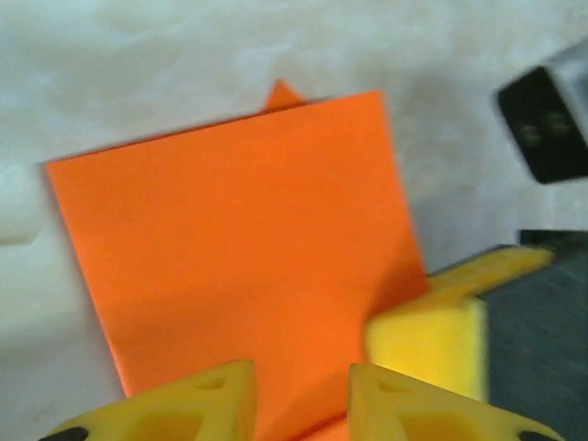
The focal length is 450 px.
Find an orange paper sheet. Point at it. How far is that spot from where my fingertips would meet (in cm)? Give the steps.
Where the fingertips would meet: at (302, 384), depth ~ 9.4 cm
Orange paper sheet: at (252, 238), depth ~ 12.7 cm
Ahead = object depth - fingertip depth = 12.7 - 9.4 = 3.3 cm
Right of the fingertips ~ -1.4 cm
Down from the fingertips ~ -2.9 cm
Distance = sqrt(ahead**2 + right**2 + down**2) = sqrt(3.3**2 + (-1.4)**2 + (-2.9)**2) = 4.6 cm
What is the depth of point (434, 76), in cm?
20.3
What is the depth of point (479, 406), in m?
0.072
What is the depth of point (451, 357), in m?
0.126
